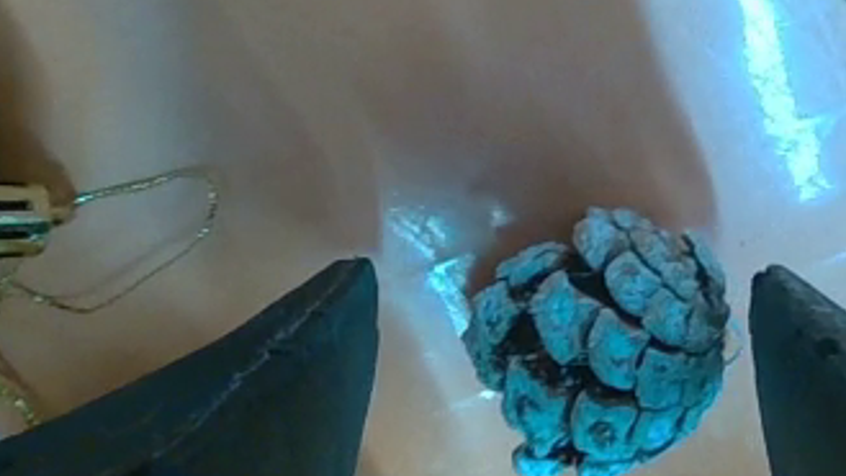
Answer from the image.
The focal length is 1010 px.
Input: Which half of the photo, right or left, would you crop off to keep the pine cone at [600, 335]?
Output: left
Input: Which edge of the photo, right or left, is the pine cone farther from?
Output: left
